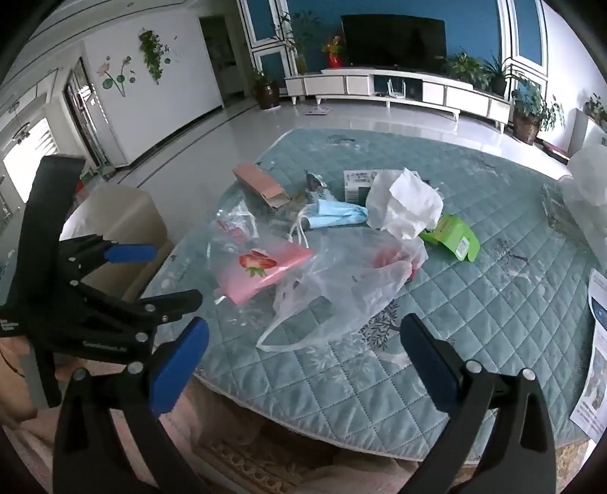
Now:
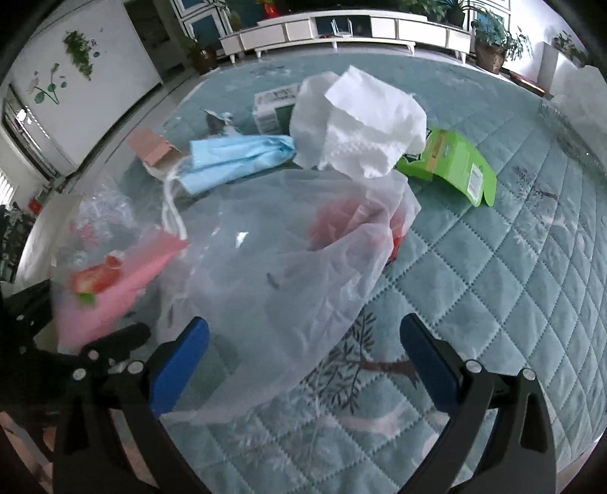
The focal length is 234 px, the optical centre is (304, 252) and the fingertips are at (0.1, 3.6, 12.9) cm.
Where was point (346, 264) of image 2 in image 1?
[390, 276]
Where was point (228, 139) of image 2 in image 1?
[336, 203]
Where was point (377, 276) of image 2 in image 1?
[402, 285]
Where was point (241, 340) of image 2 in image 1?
[337, 303]
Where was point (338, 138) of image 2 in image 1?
[393, 215]
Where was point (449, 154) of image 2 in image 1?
[450, 230]
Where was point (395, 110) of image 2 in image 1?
[424, 202]
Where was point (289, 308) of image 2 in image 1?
[361, 292]
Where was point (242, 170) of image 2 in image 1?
[339, 222]
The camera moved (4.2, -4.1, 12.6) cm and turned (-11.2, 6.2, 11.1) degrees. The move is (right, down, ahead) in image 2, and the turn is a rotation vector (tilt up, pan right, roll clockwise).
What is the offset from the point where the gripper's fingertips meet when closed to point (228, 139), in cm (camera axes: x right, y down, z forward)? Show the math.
Match in image 1: (336, 203)
Lens distortion: too large to triangulate
Estimated depth ~ 14.7 cm
Right of the camera ~ -5.5 cm
Down from the camera ~ -8.1 cm
From the fingertips = (right, down, depth) - fingertips = (-5.5, -8.1, 14.7) - (0.1, 3.6, 12.9) = (-5.6, -11.7, 1.8) cm
Between the fingers? no
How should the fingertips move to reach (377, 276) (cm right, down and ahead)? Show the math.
Match in image 1: (402, 285)
Lens distortion: small
Corrected for the turn = (402, 285) rotated by (11.2, -6.2, -11.1) degrees = (373, 223)
Parallax in y = 223 - 276 = -53 px
Pixels from centre = 223 - 252 = -29 px
Depth = (focal length * move down - pixels from centre * move ahead) / parallax = (234 * (-4.1) - (-29) * 12.6) / (-53) = (-959.4 - (-365.4)) / (-53) = -594 / (-53) = 11.2 cm
Right of the camera ~ 3.7 cm
Down from the camera ~ 1.2 cm
From the fingertips = (right, down, depth) - fingertips = (3.7, 1.2, 11.2) - (0.1, 3.6, 12.9) = (3.6, -2.4, -1.7) cm
Between the fingers? no
